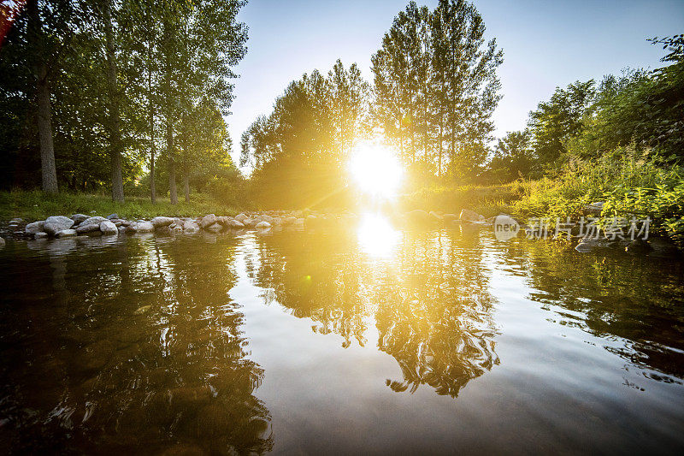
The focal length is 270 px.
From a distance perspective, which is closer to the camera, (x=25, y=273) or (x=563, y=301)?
(x=563, y=301)

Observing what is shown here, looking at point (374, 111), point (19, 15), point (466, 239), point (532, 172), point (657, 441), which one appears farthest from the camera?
point (532, 172)

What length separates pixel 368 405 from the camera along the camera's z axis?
1.57 metres

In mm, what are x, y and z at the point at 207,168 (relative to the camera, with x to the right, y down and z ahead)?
(-12100, -5301, 24031)

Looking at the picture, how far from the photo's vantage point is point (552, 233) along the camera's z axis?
9.42 m

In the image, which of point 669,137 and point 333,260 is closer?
point 333,260

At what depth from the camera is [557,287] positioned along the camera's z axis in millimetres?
3812

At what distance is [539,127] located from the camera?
33.0 metres

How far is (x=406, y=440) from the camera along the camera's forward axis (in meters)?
1.32

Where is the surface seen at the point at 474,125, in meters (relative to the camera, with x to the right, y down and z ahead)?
(11.57, -8.93, 23.27)

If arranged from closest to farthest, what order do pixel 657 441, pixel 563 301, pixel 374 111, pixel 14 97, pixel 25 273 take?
1. pixel 657 441
2. pixel 563 301
3. pixel 25 273
4. pixel 14 97
5. pixel 374 111

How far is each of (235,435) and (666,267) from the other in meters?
7.14

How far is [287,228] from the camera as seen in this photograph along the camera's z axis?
1483 cm

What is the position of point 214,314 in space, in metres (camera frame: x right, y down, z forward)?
(-1.44, 0.97, 3.00)

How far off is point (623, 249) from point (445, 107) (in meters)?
20.5

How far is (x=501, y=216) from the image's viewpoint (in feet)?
45.4

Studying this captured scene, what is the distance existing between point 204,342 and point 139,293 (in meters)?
2.04

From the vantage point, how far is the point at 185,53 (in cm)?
1734

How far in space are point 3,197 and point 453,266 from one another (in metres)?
19.5

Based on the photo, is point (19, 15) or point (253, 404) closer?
point (253, 404)

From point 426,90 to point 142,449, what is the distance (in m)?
27.3

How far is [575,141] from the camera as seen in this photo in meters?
23.1

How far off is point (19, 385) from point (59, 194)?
58.1 ft
